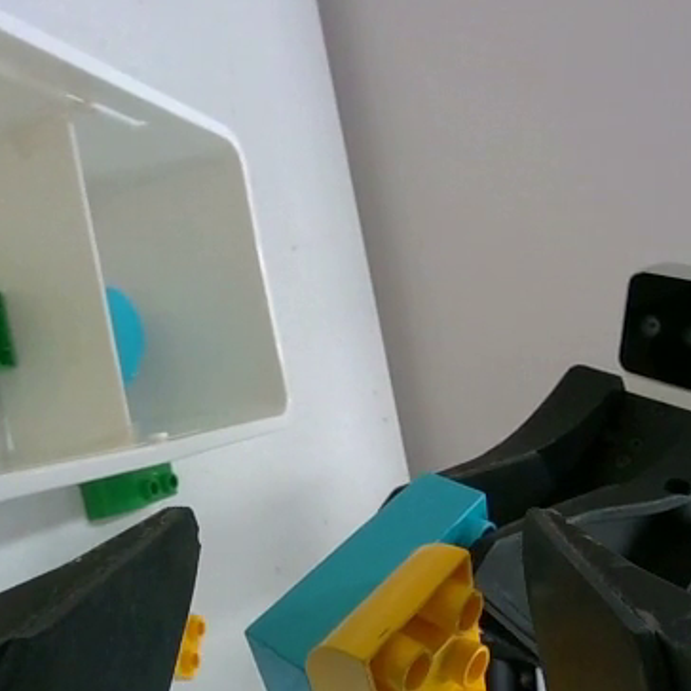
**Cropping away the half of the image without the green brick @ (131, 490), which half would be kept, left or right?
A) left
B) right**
A

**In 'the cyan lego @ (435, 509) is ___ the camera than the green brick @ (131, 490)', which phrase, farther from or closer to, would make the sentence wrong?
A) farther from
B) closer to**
A

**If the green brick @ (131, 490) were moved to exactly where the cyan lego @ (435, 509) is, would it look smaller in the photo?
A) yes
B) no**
B

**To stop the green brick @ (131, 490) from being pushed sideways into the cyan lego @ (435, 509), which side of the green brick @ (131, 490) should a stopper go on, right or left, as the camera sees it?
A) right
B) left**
A

